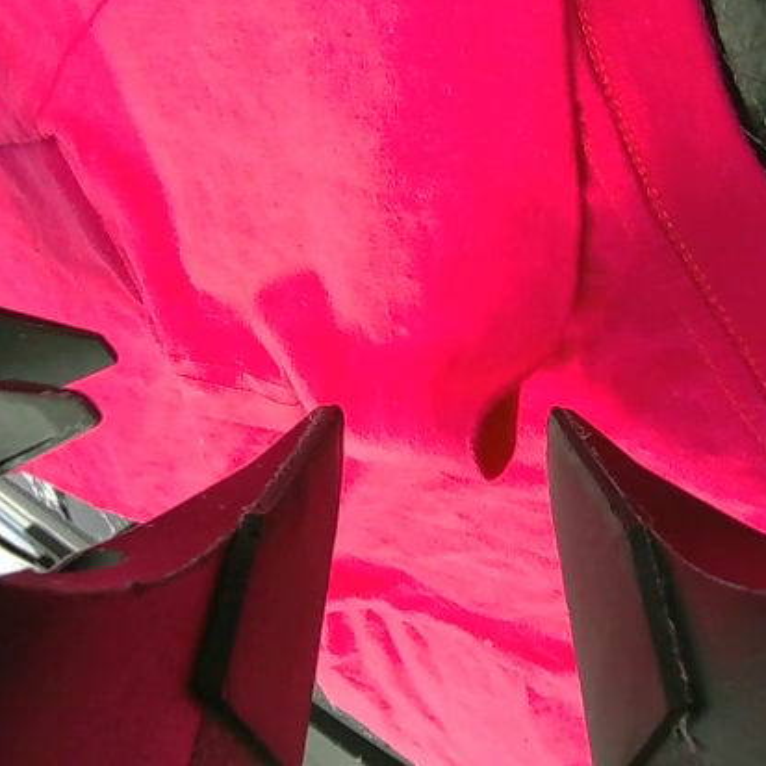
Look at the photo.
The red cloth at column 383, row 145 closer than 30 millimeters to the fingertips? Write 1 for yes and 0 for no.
0

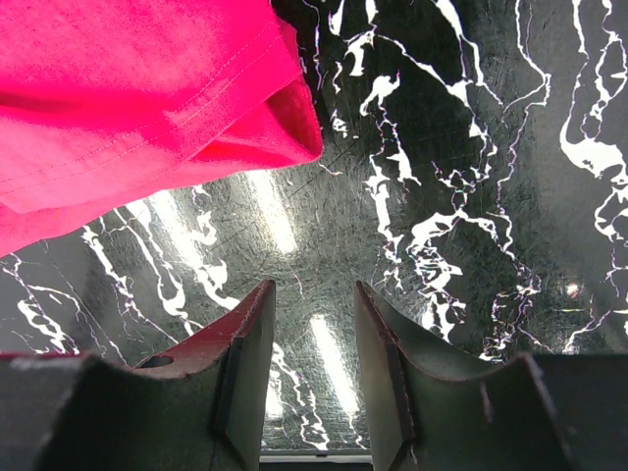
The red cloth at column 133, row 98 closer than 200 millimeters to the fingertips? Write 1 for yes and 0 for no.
1

